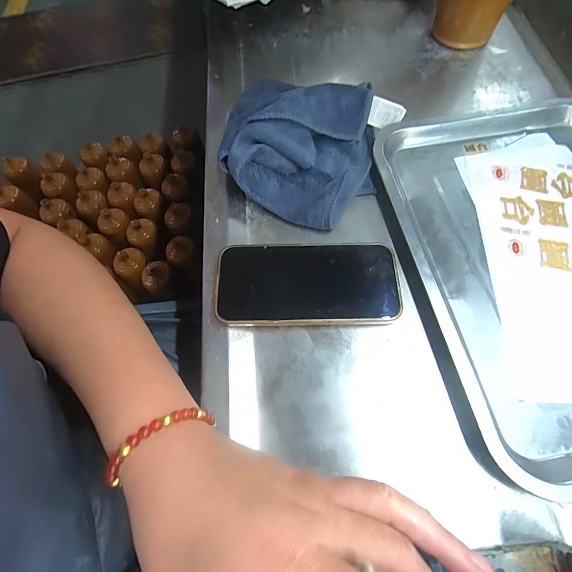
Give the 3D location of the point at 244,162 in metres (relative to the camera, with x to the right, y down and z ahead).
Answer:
(-0.041, -0.121, 0.332)

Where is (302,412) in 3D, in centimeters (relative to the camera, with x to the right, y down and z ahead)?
(1.3, 9.9, 26.6)

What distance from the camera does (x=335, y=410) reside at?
26.5cm

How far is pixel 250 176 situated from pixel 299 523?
0.292m

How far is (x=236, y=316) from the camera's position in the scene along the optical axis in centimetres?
28.3

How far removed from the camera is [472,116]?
1.238 feet

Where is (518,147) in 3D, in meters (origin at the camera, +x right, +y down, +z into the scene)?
(0.256, -0.153, 0.375)

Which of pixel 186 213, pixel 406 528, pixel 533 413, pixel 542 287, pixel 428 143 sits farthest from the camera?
pixel 186 213

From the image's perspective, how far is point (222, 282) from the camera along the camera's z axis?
0.299 m

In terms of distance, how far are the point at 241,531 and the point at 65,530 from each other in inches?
3.55

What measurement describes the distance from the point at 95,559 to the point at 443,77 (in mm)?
569

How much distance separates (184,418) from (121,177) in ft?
3.306

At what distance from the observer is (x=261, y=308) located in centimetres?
28.7

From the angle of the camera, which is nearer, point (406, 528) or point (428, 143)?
point (406, 528)

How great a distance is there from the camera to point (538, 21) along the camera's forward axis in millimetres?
515

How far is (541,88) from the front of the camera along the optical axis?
1.406ft

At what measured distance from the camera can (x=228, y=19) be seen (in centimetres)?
49.3

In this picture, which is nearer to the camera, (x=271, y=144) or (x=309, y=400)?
(x=309, y=400)

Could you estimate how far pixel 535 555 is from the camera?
0.709 feet

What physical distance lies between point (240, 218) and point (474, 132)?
27.7 cm

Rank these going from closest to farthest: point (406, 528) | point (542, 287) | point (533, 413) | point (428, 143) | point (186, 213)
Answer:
point (406, 528), point (533, 413), point (542, 287), point (428, 143), point (186, 213)

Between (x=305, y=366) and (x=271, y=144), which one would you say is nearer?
(x=305, y=366)

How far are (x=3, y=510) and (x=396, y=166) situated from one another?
388 millimetres
